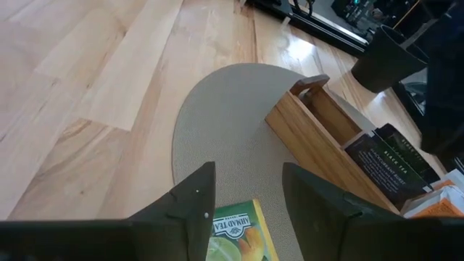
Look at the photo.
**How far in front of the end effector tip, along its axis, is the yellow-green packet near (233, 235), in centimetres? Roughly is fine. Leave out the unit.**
4

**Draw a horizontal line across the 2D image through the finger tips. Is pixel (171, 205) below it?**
yes

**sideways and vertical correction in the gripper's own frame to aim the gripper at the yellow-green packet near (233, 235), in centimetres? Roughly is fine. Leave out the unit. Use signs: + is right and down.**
-1, 8

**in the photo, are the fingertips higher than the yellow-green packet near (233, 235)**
yes

